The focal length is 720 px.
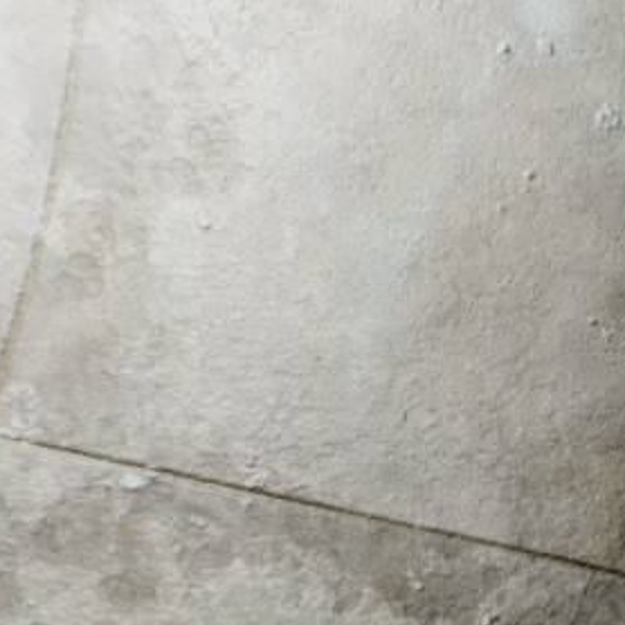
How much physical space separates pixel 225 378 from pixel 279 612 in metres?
0.52

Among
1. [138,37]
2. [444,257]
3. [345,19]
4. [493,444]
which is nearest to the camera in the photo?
[493,444]

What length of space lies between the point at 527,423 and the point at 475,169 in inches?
22.2

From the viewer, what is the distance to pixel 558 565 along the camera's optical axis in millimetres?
1347

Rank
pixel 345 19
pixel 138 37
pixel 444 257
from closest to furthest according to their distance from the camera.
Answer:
pixel 444 257
pixel 345 19
pixel 138 37

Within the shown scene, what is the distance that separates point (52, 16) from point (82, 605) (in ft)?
4.20

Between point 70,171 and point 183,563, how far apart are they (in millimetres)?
916

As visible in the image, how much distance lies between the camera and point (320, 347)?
1.62 m

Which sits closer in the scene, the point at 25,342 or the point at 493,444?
the point at 493,444

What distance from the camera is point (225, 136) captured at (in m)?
1.76

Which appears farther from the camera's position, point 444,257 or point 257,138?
point 257,138

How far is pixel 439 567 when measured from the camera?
1.38m

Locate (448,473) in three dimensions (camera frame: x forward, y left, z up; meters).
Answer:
(1.47, -0.29, -0.34)

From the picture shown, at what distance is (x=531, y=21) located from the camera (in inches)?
63.5

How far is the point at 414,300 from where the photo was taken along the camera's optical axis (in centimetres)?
160

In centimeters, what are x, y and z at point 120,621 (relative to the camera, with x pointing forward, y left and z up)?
(142, 38, -62)

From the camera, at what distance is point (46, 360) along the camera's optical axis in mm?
1717

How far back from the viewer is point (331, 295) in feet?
5.39

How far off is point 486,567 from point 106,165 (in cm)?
122

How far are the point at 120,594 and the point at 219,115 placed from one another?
1.05 meters

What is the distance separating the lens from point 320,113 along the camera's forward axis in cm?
172

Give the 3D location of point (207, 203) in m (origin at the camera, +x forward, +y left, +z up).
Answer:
(1.75, 0.21, 0.22)
